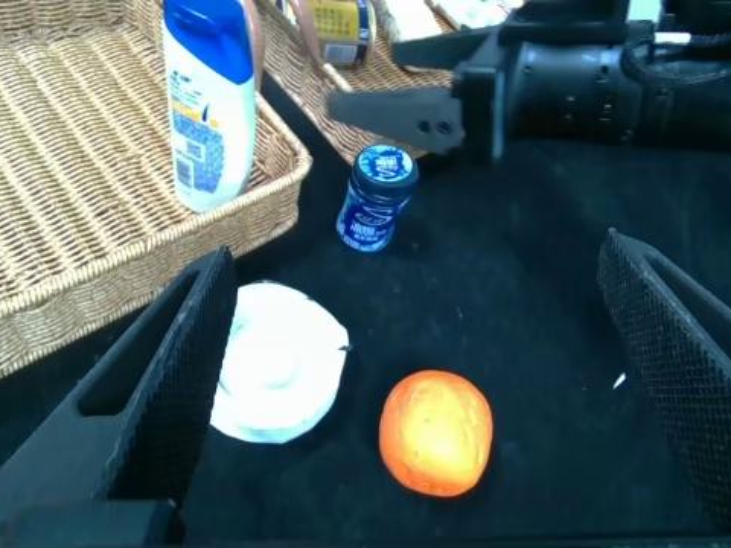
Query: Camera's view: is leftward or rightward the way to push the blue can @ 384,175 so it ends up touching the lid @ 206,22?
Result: Leftward.
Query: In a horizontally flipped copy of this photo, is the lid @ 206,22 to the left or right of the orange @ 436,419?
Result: Right.
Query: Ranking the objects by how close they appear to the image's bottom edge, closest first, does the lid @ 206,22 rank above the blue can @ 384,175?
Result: No.
